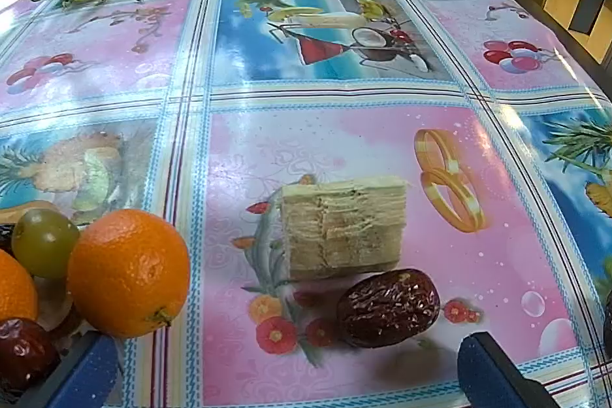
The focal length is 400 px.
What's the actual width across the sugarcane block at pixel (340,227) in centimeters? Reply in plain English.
3.4cm wide.
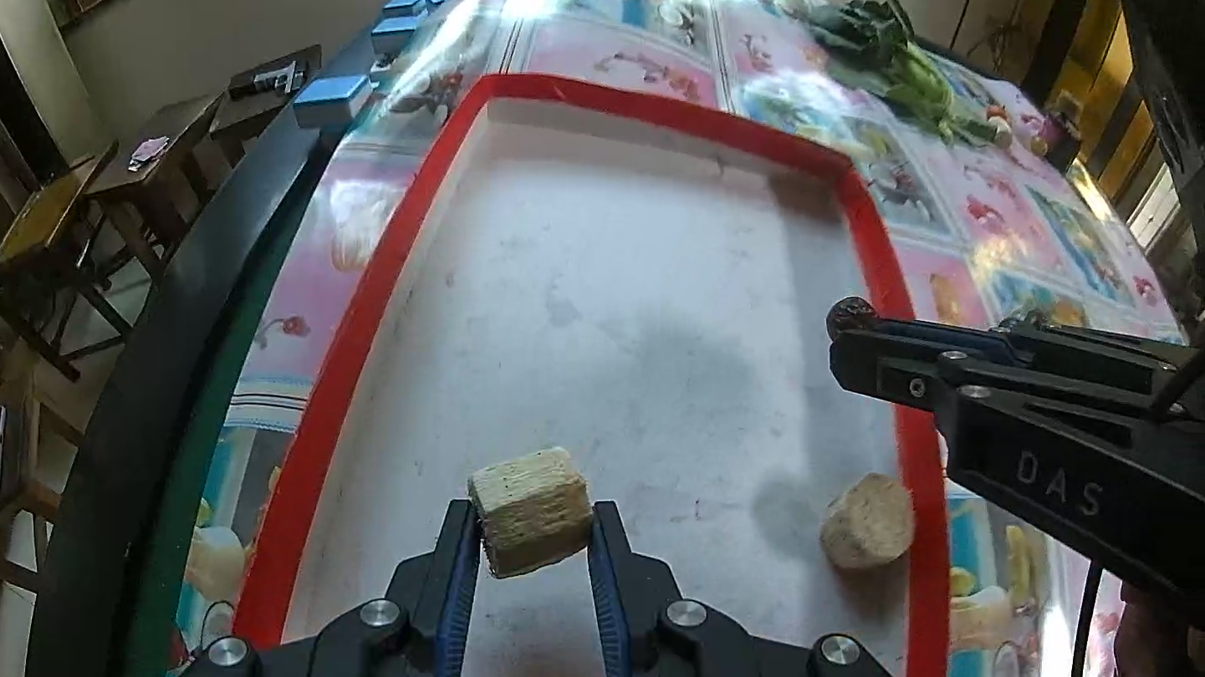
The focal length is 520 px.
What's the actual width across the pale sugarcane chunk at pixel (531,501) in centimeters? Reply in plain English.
2.4cm wide.
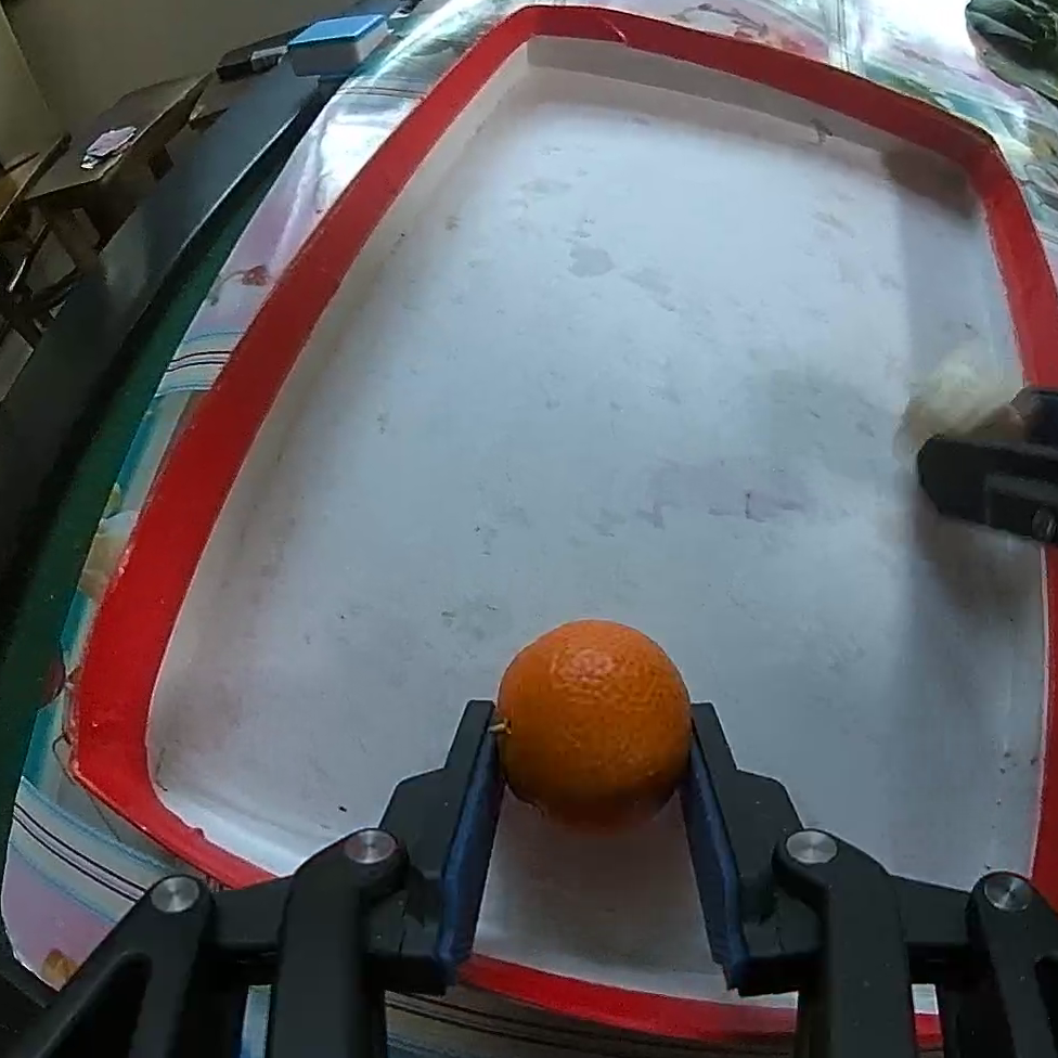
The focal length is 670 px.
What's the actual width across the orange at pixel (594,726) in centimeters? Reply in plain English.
3.0cm wide.
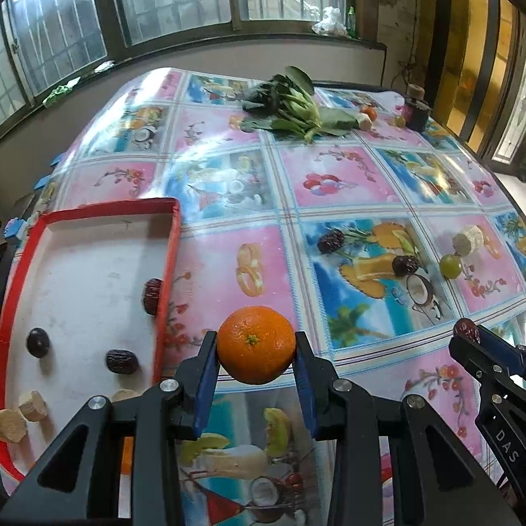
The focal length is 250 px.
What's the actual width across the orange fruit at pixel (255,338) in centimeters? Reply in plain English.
3.4cm wide.
